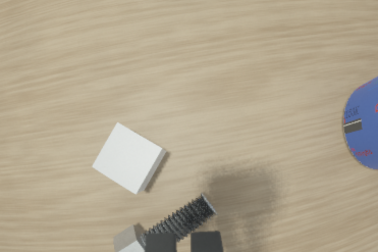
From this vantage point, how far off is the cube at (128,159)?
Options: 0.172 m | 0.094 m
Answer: 0.172 m
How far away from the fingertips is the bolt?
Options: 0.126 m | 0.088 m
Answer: 0.088 m
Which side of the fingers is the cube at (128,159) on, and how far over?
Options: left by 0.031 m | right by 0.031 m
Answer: left by 0.031 m
